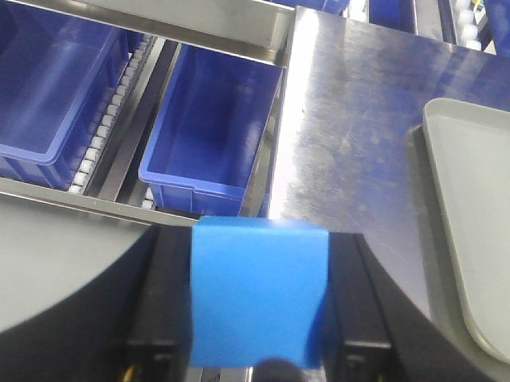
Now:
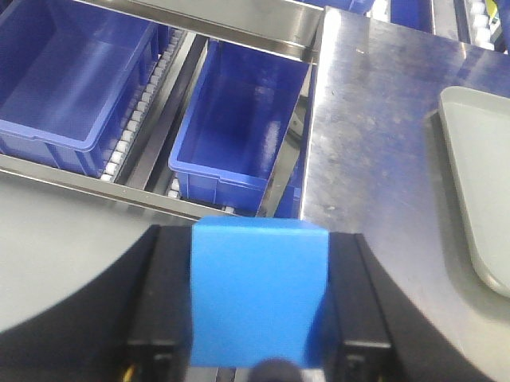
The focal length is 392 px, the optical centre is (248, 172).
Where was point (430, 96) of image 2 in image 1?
[413, 109]
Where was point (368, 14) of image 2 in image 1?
[344, 14]
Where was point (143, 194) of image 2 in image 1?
[115, 206]
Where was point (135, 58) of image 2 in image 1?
[101, 59]
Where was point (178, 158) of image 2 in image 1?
[149, 169]
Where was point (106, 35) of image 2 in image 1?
[71, 34]
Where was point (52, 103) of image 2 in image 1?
[14, 109]
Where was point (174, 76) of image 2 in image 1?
[147, 76]
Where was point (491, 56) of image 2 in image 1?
[478, 57]
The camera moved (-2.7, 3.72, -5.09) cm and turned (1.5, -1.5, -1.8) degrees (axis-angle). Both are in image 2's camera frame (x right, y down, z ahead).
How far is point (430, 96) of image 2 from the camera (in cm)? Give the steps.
Match in image 1: (413, 109)
Lens distortion: small
With the camera's turn undone = (413, 109) rotated by (-1.5, 1.5, 1.8) degrees = (426, 124)
Shift in y = 124 - 96 = 28 px
Pixels from centre = 124 - 172 = -48 px
Depth = (focal length * move down - pixels from centre * move ahead) / shift = (392 * 3.72 - (-48) * (-5.09)) / 28 = (1458.24 - 244.32) / 28 = 1213.92 / 28 = 43.4 cm
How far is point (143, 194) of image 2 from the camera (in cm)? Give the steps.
Match in image 1: (115, 206)
Lens distortion: small
With the camera's turn undone = (115, 206) rotated by (-1.5, 1.5, 1.8) degrees = (125, 212)
Shift in x = 125 - 143 = -18 px
Pixels from centre = 125 - 248 = -123 px
Depth = (focal length * move right - pixels from centre * move ahead) / shift = (392 * (-2.7) - (-123) * (-5.09)) / (-18) = (-1058.4 - 626.07) / (-18) = -1684.47 / (-18) = 93.6 cm
